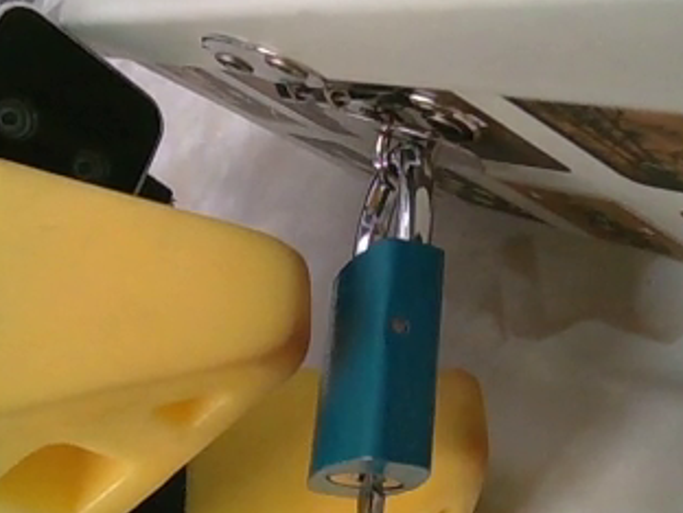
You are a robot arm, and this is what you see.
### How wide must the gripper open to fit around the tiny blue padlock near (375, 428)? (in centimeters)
I'd estimate 1.1 cm.

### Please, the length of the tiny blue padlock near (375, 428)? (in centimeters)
2.5 cm end to end.

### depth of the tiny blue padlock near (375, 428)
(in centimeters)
The tiny blue padlock near (375, 428) sits about 8.6 cm away.

